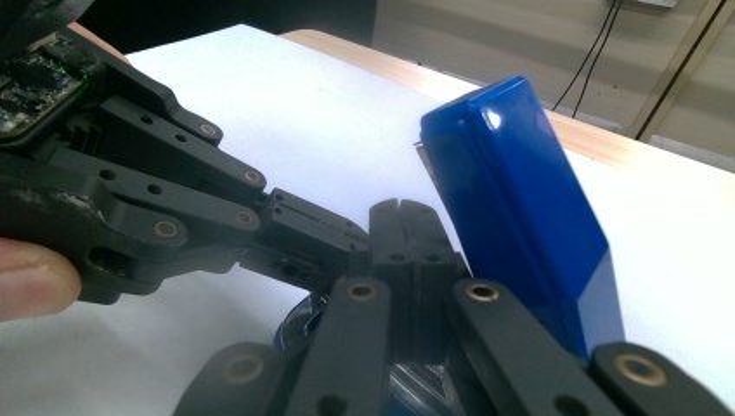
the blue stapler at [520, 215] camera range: 7 cm
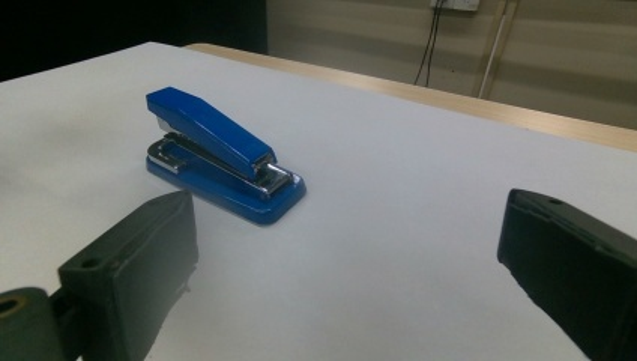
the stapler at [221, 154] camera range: 22 cm
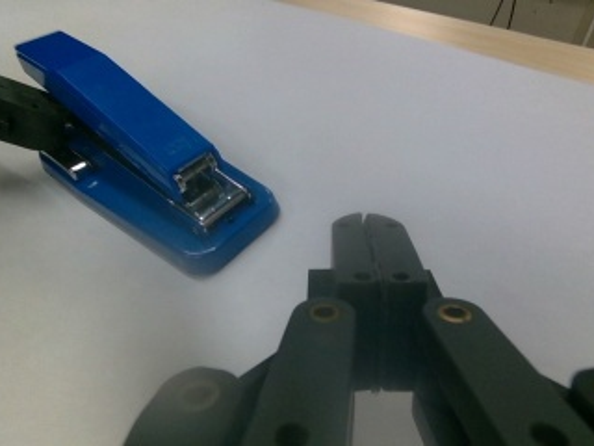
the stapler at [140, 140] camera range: 16 cm
